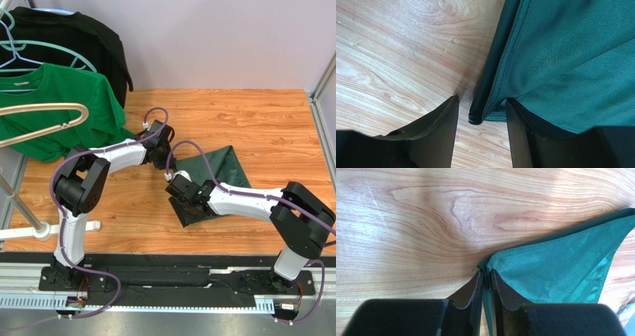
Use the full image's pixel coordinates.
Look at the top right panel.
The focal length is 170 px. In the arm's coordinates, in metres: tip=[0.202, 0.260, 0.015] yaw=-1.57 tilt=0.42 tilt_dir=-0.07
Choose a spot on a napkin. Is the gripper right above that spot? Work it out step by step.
Napkin: at (575, 45)
Spot straight below the gripper: (481, 100)
Error right in the picture ≈ 0.069 m
Error up in the picture ≈ 0.048 m
Picture right, in the arm's axes = (cos(yaw), sin(yaw)) = (cos(-1.57), sin(-1.57)) = (0.001, -1.000)
Picture up, in the arm's axes = (-sin(yaw), cos(yaw)) = (1.000, 0.001)
Move = error right · picture right + error up · picture up = 0.069 · (0.001, -1.000) + 0.048 · (1.000, 0.001) = (0.048, -0.069) m
New position = tip + move = (0.202, 0.260) + (0.048, -0.069) = (0.250, 0.191) m
Length of the move = √(0.048² + (-0.069)²) = 0.084 m
Lined up (within 0.02 m)? 0.084 ≥ 0.02, so no
